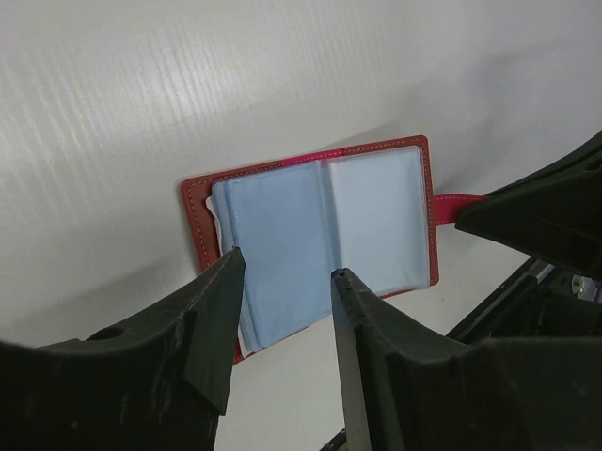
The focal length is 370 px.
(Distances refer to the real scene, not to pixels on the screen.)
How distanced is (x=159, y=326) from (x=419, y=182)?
0.641 feet

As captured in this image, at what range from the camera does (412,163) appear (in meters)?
0.235

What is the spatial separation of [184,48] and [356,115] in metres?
0.113

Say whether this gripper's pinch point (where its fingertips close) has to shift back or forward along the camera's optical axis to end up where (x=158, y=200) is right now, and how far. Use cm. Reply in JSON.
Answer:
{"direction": "forward", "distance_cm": 2.6}

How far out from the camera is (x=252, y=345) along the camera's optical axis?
8.00 inches

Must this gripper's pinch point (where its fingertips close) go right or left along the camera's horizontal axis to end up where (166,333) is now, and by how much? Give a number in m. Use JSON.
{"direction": "left", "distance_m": 0.023}

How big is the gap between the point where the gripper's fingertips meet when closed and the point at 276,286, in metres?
0.060

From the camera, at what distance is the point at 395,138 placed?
262 millimetres

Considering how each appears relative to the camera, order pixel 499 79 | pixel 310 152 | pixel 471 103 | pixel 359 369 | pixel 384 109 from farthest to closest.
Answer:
pixel 499 79, pixel 471 103, pixel 384 109, pixel 310 152, pixel 359 369

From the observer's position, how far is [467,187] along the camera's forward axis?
325 mm

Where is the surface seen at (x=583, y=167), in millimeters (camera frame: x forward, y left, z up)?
(201, -155, 35)

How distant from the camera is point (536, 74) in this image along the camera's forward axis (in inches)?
14.83

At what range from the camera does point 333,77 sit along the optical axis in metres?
0.226

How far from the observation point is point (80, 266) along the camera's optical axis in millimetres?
159

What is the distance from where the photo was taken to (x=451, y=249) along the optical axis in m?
0.322

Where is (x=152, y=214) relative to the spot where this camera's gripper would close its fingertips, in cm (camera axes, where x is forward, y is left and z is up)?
(2.5, 6.5, 2.6)

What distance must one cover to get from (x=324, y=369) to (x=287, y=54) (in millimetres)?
200

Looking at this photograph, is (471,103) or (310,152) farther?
(471,103)

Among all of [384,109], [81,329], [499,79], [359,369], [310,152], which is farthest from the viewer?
[499,79]

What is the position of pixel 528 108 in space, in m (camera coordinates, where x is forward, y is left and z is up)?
(0.374, -0.231, 0.125)

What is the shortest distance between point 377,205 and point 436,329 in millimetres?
152

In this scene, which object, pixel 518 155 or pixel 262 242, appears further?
pixel 518 155

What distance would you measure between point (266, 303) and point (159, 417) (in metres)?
0.139

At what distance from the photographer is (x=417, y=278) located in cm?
25.1

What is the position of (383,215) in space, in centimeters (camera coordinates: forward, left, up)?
(23.6, -5.1, 0.9)

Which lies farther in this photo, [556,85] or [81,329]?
[556,85]

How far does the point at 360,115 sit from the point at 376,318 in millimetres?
182
